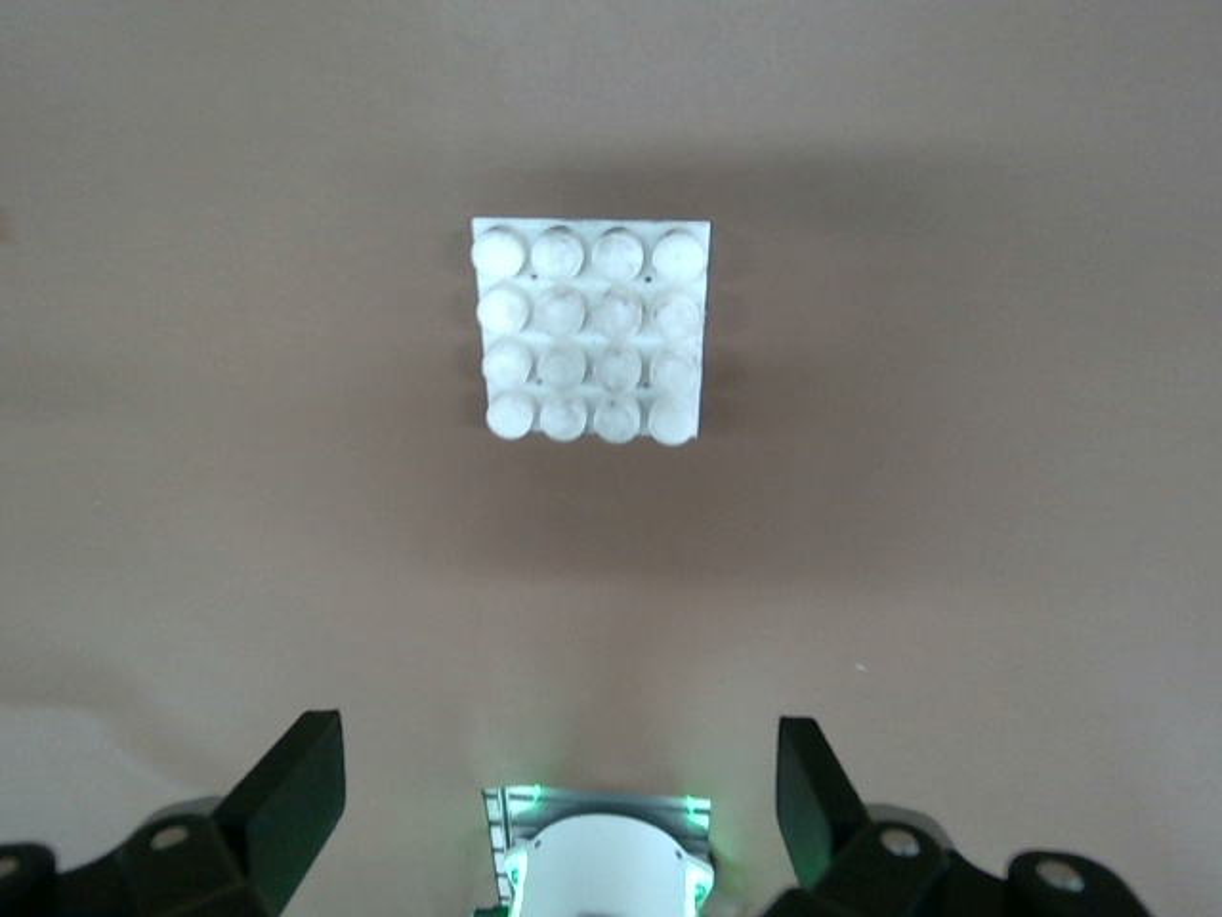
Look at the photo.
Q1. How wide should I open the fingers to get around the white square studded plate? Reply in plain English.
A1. Around 12.1 centimetres, I'd say.

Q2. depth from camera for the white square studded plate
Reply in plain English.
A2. 40.3 centimetres from the camera.

